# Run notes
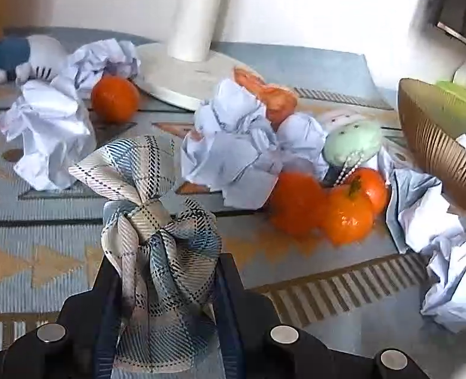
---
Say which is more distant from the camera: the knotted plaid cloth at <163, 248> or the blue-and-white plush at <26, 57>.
the blue-and-white plush
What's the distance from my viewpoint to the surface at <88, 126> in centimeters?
20.9 cm
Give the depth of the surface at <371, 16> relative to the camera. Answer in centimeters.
53.9 cm
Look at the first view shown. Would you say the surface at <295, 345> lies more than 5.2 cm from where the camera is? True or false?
true
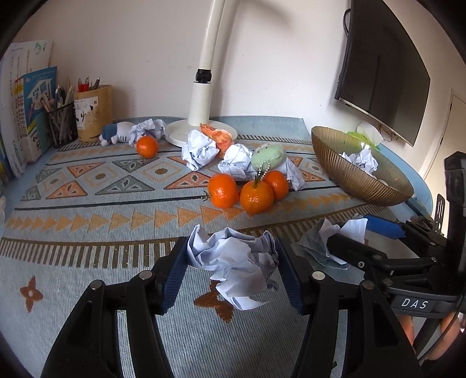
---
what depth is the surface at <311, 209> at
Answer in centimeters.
23.8 cm
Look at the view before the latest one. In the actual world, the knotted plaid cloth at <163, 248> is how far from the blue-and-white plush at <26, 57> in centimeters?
26.5 cm
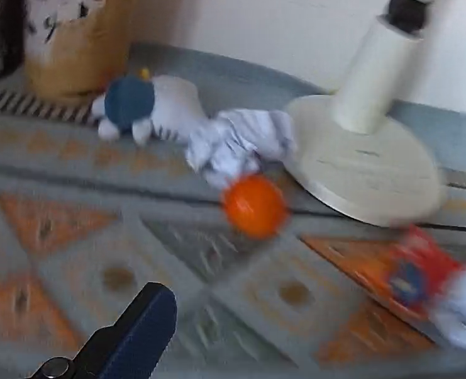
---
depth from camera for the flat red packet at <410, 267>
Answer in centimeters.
21.2 cm
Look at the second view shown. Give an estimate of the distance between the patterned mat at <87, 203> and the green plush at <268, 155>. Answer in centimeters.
24.2 cm
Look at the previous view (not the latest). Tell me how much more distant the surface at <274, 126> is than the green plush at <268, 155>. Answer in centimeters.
26.2 cm
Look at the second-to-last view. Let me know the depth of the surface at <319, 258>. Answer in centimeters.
15.9 cm
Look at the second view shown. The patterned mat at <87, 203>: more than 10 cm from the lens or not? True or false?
true
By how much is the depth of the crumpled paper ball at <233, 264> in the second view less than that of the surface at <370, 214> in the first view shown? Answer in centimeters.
14.7 cm
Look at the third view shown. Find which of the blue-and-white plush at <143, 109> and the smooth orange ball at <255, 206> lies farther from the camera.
the blue-and-white plush
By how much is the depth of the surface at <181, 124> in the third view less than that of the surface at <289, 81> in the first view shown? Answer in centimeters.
21.8 cm
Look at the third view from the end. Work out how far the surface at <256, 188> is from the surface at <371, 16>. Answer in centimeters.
48.1 cm
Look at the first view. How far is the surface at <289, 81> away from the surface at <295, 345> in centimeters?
44.8 cm
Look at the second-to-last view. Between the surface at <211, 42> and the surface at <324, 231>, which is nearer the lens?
the surface at <324, 231>
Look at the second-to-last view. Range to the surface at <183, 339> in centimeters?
9.6 cm
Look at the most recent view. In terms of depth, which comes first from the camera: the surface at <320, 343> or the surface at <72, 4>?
the surface at <320, 343>
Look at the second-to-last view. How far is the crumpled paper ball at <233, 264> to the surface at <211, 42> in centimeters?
38.9 cm
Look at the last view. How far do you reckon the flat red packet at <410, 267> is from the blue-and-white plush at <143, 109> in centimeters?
20.1 cm
